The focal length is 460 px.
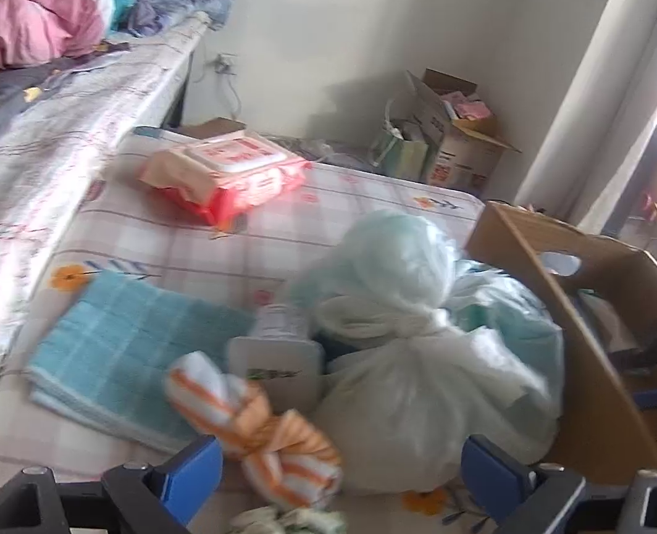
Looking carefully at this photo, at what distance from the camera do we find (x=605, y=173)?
61.26 inches

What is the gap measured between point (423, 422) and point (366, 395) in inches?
1.64

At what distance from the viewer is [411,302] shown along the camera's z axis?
12.12 inches

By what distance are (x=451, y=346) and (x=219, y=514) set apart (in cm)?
17.9

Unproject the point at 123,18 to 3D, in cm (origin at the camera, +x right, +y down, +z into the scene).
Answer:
(-61.0, -76.8, 115.0)

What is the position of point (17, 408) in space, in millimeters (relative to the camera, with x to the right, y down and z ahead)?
(-212, 87, 251)

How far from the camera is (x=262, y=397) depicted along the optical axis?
11.01 inches

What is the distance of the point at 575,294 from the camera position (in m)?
0.52

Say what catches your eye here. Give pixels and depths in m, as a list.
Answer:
- bulging plastic bag (427,371): 0.287 m
- teal towel (134,354): 0.311 m
- knotted orange-striped cloth (259,428): 0.264 m

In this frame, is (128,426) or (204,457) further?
(128,426)

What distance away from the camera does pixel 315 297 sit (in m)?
0.36

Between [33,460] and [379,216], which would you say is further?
[379,216]

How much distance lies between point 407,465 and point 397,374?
5.9 cm

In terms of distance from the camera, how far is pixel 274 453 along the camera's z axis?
258 mm

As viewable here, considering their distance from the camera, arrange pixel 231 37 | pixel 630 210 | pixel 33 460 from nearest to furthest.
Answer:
1. pixel 33 460
2. pixel 231 37
3. pixel 630 210

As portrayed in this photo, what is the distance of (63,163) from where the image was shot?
16.14 inches

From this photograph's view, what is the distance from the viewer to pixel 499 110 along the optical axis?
1.85m

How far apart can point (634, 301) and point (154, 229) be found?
0.60 metres
